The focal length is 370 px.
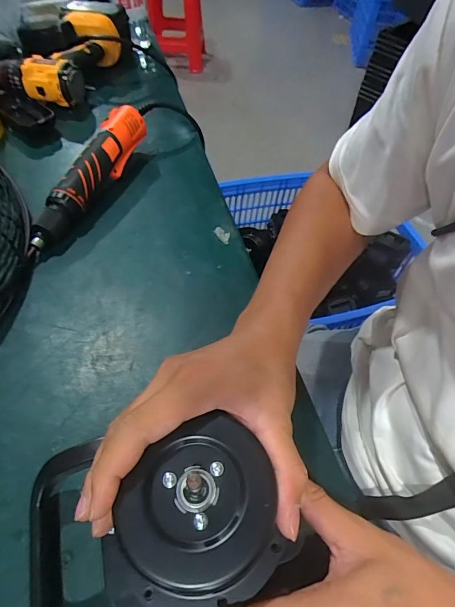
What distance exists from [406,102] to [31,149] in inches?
20.14

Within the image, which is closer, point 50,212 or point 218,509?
point 218,509

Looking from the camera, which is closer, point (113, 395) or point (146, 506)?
point (146, 506)

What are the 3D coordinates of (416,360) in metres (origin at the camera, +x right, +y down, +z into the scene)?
(0.181, 0.055, 0.357)

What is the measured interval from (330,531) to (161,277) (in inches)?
10.94

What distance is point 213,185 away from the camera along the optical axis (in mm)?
503

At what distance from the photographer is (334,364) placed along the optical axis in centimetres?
50.5

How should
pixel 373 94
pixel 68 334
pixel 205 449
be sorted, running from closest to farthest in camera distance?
pixel 205 449 → pixel 68 334 → pixel 373 94

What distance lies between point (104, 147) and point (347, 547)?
0.482 meters

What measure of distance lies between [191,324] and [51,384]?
0.450 feet

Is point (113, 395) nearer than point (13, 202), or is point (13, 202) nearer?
point (113, 395)

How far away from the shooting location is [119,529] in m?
0.190

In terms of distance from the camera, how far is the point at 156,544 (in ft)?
0.615

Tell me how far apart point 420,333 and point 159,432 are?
0.287 m

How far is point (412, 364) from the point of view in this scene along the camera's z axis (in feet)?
1.183

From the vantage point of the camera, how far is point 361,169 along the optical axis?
0.344 m

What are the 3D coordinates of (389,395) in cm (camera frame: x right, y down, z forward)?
(16.6, 9.4, 38.1)

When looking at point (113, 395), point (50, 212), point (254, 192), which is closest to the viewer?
point (113, 395)

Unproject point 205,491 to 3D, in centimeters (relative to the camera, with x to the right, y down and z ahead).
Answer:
(-1.2, 10.2, 20.3)

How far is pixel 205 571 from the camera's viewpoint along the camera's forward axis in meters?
0.182

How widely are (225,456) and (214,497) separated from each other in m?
0.021

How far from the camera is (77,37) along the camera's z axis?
67.1 centimetres

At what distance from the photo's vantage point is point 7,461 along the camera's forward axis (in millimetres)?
292
